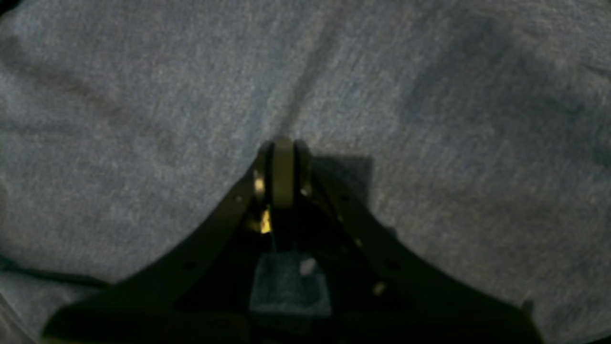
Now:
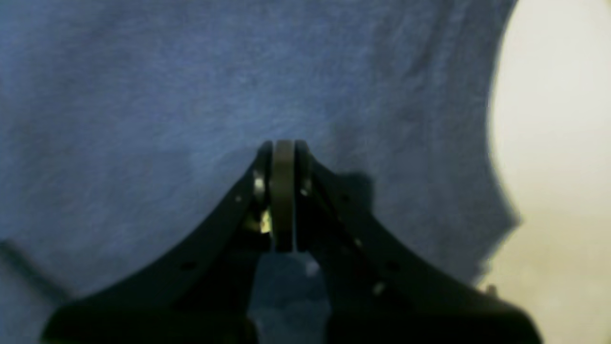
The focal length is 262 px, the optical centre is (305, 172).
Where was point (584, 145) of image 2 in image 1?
out of view
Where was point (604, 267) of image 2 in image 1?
out of view
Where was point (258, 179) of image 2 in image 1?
on the gripper
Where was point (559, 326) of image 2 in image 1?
out of view
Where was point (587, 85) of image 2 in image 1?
out of view
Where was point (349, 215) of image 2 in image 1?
on the gripper
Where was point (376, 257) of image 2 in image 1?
on the gripper
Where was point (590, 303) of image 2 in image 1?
out of view
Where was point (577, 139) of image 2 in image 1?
out of view
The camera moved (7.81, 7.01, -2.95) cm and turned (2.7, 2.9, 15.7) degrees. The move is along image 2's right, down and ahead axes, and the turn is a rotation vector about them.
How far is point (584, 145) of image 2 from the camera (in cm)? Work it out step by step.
In image 1: out of view, so can't triangulate
Depth ≈ 11.3 cm
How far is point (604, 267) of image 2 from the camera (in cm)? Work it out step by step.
In image 1: out of view, so can't triangulate
Depth ≈ 11.6 cm
